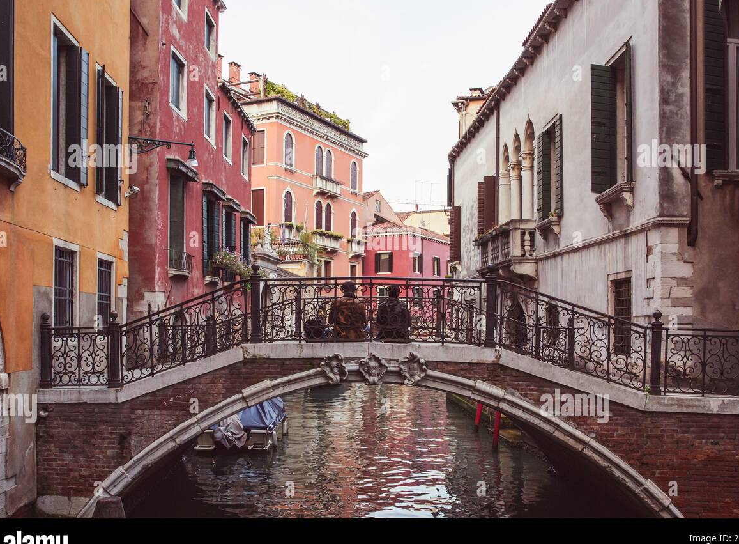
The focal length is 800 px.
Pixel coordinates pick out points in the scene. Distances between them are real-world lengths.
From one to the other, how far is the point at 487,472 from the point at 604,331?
5.18 m

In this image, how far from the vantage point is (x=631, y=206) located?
10.6 metres

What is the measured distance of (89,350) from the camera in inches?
409

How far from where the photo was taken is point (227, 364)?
33.2ft

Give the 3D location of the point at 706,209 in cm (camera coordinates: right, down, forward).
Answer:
(415, -76, 981)

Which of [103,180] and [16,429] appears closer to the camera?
[16,429]

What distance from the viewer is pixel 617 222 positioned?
1119 centimetres

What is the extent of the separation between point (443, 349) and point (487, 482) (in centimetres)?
560

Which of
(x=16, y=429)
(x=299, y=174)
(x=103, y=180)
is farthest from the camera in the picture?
(x=299, y=174)

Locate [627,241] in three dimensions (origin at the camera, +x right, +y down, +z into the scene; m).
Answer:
(3.49, -0.41, 10.79)

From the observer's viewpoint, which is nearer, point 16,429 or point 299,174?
point 16,429

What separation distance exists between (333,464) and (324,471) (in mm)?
644

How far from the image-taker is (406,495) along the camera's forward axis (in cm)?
1366

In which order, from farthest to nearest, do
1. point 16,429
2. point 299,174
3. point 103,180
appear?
point 299,174
point 103,180
point 16,429

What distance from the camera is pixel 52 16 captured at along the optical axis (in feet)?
33.1

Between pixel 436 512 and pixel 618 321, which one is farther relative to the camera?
pixel 436 512

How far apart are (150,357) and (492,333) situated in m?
4.26

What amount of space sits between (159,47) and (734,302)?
10430mm

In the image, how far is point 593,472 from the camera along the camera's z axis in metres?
11.2

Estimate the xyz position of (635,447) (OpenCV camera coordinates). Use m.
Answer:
(3.12, 2.06, 9.37)

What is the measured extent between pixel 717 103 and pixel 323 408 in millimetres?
17354

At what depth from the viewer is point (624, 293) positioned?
11.1 meters

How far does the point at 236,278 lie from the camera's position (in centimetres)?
1989
